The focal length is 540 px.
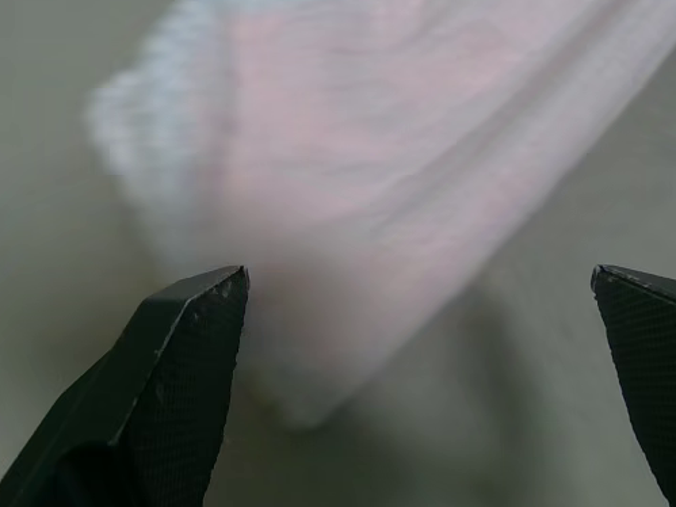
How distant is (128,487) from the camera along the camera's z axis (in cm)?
6.1

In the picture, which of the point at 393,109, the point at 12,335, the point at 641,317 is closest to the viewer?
the point at 641,317

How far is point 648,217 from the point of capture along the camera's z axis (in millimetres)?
170

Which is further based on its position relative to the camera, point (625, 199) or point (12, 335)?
point (625, 199)

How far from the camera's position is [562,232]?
0.156m

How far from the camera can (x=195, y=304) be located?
78mm

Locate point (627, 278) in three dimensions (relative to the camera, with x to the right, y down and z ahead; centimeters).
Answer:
(5.0, 0.4, 8.9)

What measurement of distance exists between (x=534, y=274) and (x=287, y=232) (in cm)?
6.9

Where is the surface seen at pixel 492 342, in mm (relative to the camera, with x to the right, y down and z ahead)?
(38, 22, 129)

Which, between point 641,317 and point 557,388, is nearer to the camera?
point 641,317

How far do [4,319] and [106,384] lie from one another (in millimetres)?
61

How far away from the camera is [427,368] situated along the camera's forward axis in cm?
12.1

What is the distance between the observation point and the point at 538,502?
109 mm

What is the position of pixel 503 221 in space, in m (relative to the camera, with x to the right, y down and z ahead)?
(0.047, -0.009, 0.150)

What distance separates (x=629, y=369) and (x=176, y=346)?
0.240ft

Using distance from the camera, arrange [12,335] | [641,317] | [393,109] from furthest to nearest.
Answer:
[393,109]
[12,335]
[641,317]

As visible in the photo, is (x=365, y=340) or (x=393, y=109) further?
(x=393, y=109)

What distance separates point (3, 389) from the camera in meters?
0.103

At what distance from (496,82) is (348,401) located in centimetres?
12.2

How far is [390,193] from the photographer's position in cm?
14.3

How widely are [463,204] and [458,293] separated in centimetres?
2.9

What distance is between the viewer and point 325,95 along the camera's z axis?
16.0 cm
